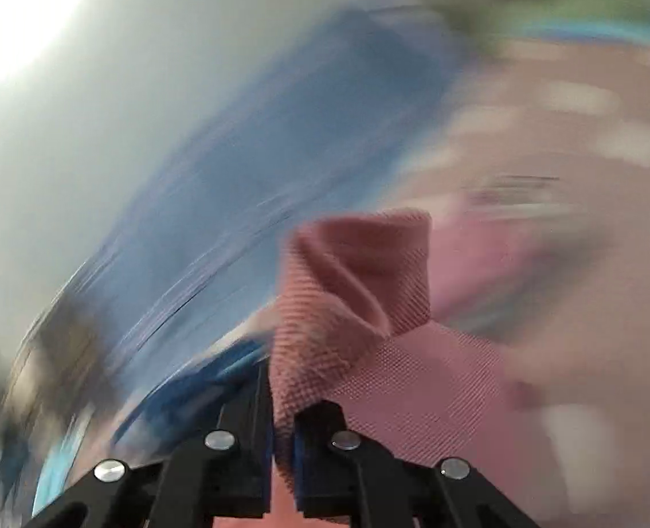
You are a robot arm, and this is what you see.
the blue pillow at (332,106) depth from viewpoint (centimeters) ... 89.0
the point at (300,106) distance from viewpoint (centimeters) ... 90.9
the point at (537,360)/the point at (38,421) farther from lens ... point at (38,421)
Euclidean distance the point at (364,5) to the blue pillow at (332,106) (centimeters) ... 39.5
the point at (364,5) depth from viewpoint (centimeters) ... 87.8
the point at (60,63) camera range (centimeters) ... 88.5
